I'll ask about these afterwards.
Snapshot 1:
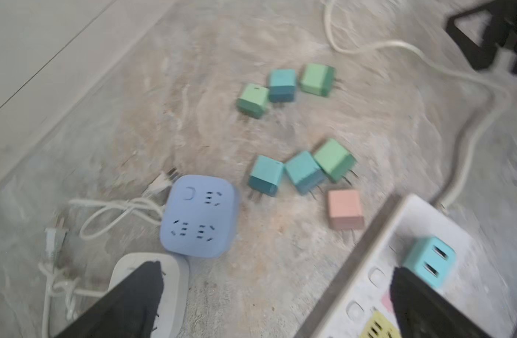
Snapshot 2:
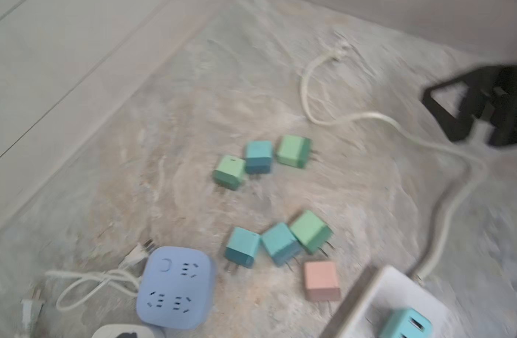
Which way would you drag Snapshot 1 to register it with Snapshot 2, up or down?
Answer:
down
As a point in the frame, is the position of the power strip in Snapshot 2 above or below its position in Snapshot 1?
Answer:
below
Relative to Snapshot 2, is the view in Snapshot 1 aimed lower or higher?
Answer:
lower
